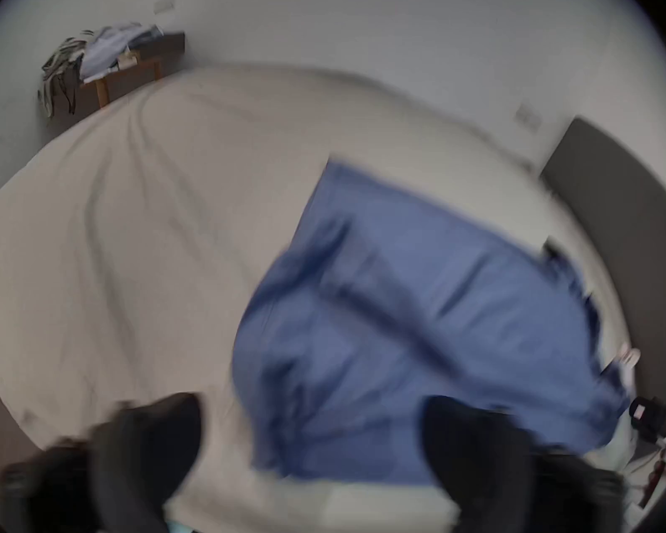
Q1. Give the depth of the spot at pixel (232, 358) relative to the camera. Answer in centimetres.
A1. 15.4

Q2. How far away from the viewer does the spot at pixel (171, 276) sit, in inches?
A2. 6.9

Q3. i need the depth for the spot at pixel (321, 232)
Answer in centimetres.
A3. 24.5

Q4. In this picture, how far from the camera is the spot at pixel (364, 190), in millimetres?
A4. 317

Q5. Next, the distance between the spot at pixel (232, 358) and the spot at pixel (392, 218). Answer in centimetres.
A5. 23.9

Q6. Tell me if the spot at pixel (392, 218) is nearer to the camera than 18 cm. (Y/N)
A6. N

